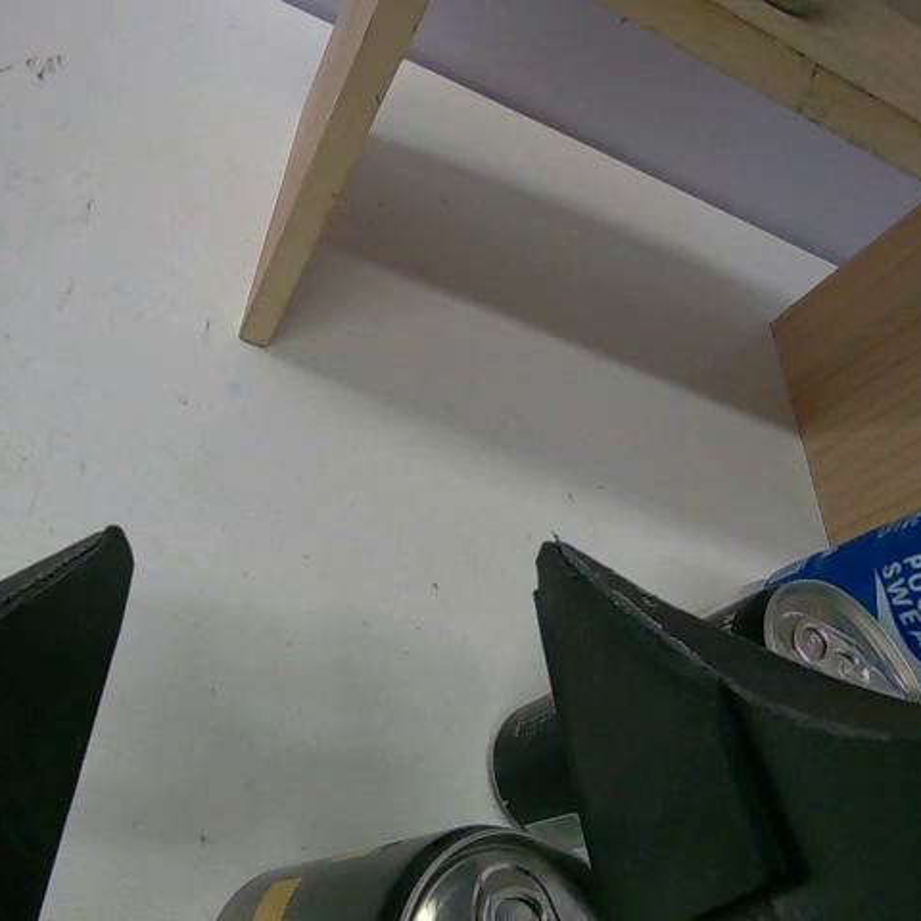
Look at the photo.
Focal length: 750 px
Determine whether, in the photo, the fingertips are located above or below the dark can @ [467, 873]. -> above
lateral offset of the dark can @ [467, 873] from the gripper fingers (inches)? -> right: 1.1 in
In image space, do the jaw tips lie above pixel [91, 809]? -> yes
